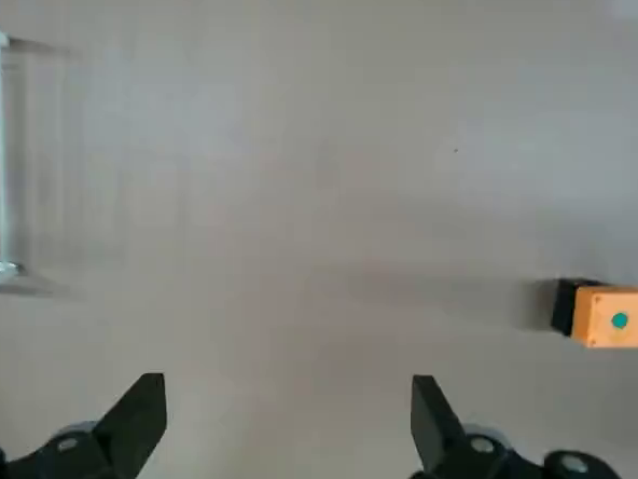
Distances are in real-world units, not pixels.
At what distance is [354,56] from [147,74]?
269 mm

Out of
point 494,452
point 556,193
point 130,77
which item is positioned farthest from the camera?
point 556,193

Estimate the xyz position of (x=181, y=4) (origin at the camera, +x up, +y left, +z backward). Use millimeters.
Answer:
(296, 173, -526)

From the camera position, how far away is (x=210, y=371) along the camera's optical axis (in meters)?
0.610

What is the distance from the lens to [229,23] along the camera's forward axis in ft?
1.743

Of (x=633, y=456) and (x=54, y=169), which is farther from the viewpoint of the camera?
(x=633, y=456)

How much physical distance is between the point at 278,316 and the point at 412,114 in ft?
1.089

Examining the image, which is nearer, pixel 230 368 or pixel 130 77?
pixel 130 77

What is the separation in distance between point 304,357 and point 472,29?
19.62 inches

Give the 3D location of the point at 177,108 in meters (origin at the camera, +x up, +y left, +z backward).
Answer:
(0.172, 0.186, -0.547)

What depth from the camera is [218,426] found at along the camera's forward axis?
626mm

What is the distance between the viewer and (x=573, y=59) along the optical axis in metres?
0.549

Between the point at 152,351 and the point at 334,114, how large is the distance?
0.423 meters

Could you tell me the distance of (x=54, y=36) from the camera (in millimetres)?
528

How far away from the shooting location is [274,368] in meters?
0.611

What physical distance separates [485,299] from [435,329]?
83 millimetres

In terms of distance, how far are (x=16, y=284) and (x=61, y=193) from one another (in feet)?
0.492

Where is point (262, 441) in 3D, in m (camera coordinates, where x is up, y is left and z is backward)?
(-0.310, 0.086, -0.632)

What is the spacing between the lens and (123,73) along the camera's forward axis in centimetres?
53.8

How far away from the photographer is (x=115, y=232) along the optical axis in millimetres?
572

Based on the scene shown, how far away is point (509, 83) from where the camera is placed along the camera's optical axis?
0.552 m

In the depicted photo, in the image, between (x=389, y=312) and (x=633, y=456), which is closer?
(x=389, y=312)

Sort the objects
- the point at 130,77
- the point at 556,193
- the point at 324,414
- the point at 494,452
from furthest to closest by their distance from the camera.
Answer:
the point at 324,414 → the point at 556,193 → the point at 130,77 → the point at 494,452
